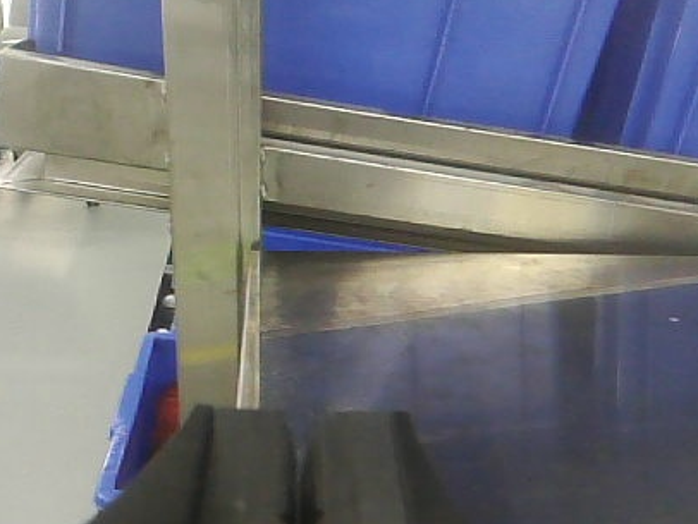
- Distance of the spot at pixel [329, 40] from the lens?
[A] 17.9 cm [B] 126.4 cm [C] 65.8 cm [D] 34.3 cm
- C
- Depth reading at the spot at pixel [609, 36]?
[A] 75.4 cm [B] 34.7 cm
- A
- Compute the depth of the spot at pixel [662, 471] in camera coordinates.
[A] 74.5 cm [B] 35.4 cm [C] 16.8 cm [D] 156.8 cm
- B
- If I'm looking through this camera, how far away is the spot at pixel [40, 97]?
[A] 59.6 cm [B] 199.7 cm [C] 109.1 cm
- A
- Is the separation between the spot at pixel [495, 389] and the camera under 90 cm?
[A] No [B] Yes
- B
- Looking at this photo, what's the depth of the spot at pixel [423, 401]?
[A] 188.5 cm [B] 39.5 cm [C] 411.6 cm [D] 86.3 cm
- B
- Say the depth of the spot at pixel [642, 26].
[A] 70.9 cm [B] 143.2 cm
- A
